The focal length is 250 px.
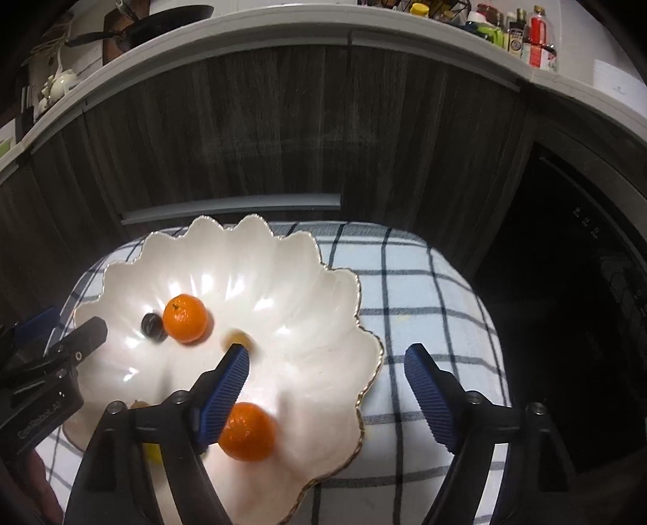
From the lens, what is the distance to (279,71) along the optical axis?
305 millimetres

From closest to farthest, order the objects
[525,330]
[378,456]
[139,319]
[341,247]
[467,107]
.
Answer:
[378,456]
[139,319]
[341,247]
[467,107]
[525,330]

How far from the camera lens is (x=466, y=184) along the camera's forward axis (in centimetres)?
46.6

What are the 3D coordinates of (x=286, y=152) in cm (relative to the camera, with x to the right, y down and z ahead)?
(-7.7, -23.7, 42.6)

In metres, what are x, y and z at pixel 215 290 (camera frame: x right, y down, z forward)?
(-0.119, 0.013, 0.250)

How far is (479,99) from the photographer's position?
0.316 meters

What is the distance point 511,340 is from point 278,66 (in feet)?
2.474

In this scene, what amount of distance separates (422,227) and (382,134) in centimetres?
25.3

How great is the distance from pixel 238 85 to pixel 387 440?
0.524 metres

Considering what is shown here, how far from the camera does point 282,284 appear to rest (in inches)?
9.33

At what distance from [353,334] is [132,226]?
0.664 meters

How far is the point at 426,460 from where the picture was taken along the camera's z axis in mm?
147

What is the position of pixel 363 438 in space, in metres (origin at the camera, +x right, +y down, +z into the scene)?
(0.019, 0.084, 0.110)

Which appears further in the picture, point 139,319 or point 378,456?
point 139,319

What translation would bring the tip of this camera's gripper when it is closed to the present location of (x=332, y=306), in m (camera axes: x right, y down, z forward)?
(0.004, -0.014, 0.071)

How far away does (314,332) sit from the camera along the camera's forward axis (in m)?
0.211

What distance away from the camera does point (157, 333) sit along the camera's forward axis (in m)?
0.199

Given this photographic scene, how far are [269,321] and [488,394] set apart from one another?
0.224 metres

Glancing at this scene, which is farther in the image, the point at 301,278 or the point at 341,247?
the point at 341,247

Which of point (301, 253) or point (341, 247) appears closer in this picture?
point (301, 253)

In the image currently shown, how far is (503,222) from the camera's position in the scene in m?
0.484

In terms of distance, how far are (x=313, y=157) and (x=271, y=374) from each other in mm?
393

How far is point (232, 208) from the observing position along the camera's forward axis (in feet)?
1.620

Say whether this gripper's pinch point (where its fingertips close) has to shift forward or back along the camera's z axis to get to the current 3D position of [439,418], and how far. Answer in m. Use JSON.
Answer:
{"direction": "back", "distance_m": 0.056}

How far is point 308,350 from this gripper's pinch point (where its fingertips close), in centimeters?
8.5

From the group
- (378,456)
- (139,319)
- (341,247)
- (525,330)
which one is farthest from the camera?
(525,330)

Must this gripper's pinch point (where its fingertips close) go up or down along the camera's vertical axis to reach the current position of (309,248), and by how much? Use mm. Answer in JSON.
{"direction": "up", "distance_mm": 63}
